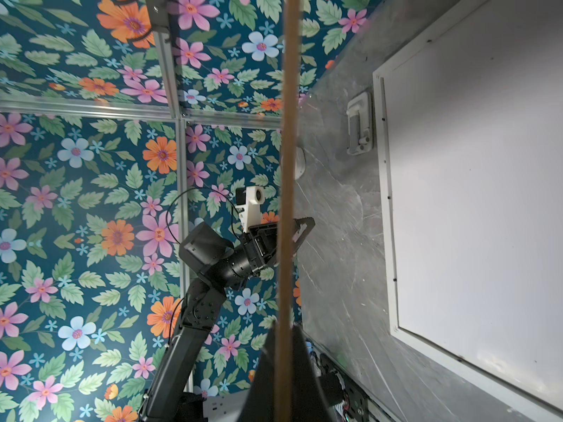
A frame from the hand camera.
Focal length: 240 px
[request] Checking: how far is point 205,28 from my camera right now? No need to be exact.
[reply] 0.49 m
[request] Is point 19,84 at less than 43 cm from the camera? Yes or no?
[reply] No
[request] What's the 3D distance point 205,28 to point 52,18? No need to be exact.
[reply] 0.28 m
